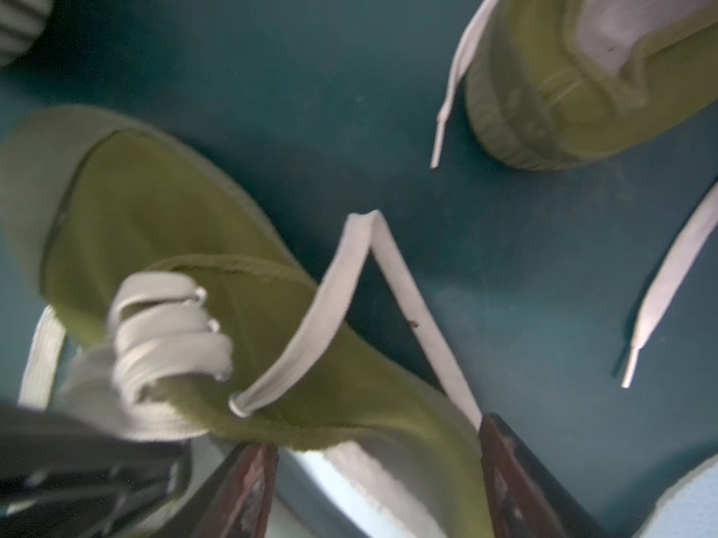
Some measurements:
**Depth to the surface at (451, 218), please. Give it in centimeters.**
about 16.0 cm

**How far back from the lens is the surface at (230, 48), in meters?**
about 0.157 m

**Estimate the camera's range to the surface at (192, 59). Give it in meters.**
about 0.159 m

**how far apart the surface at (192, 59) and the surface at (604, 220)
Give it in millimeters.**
about 230 mm

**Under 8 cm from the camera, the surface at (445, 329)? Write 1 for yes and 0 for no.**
0

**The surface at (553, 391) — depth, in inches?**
about 6.6 in

